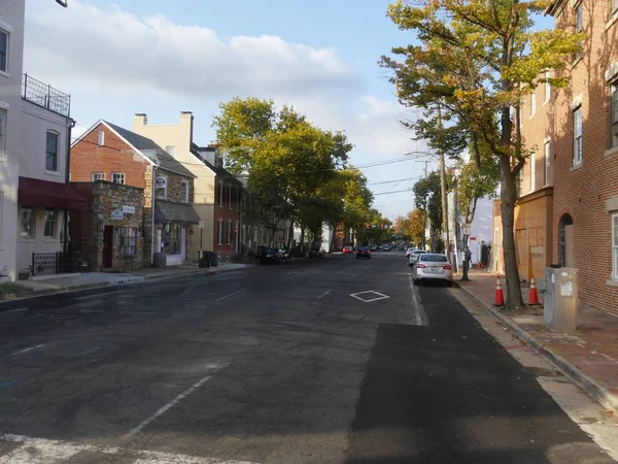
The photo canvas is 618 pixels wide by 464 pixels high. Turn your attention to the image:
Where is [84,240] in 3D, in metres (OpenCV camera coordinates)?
(-11.04, 0.43, 27.05)

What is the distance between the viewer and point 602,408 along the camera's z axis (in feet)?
21.2

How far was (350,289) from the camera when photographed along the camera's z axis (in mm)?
21047

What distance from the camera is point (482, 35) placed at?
14.8 metres

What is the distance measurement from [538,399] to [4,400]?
6260mm

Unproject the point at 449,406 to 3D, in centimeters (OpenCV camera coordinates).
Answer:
(162, 201, 632)

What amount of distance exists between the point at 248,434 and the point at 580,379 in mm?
4897

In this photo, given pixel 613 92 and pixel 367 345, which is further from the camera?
pixel 613 92

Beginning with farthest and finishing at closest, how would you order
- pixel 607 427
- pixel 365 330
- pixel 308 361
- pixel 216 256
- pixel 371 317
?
pixel 216 256 → pixel 371 317 → pixel 365 330 → pixel 308 361 → pixel 607 427

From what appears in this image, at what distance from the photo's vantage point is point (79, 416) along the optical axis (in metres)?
5.64

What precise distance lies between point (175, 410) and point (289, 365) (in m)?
2.55

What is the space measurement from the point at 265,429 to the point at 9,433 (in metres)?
2.37

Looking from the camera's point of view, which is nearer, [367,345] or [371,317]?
[367,345]

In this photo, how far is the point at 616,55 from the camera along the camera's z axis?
44.5 ft

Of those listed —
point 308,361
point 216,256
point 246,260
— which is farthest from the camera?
point 246,260

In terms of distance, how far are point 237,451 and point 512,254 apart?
12307 mm

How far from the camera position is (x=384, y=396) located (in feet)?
21.9

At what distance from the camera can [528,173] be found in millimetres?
24516

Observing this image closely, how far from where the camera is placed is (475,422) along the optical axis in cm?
580

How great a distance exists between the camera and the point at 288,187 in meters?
48.0

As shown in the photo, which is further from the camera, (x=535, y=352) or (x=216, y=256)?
(x=216, y=256)

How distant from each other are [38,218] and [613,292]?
2092cm

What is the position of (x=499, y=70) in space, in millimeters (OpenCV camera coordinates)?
(5272, -4472, 15227)
